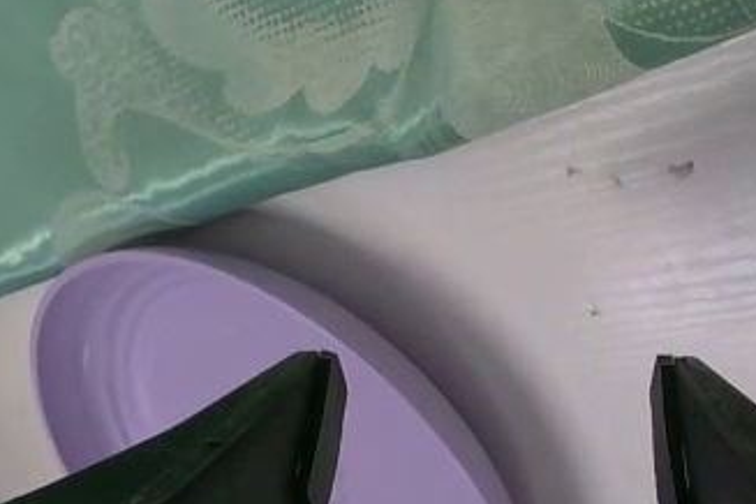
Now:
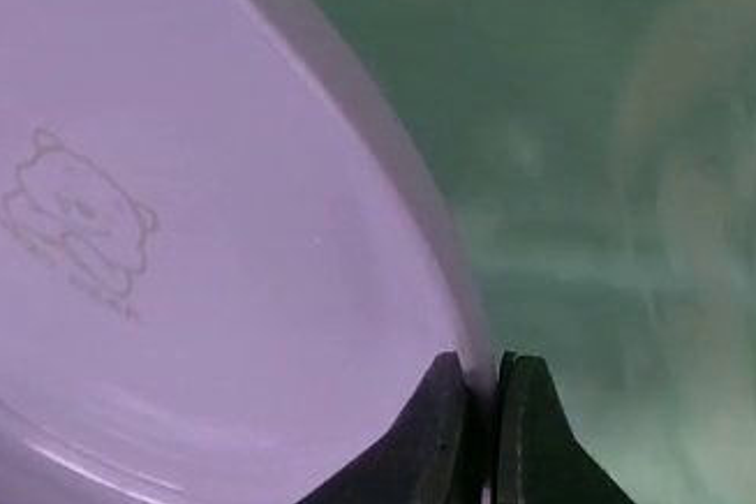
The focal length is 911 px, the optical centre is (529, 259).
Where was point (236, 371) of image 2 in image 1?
out of view
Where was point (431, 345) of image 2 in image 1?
moved
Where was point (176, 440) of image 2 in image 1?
out of view
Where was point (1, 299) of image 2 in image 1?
out of view
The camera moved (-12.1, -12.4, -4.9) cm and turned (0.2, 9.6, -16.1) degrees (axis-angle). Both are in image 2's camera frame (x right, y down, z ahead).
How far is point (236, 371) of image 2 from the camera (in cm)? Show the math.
In image 1: out of view, so can't triangulate
Estimated depth ~ 17.7 cm
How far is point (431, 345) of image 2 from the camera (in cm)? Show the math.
In image 1: it moved, so can't triangulate
Estimated depth ~ 14.3 cm
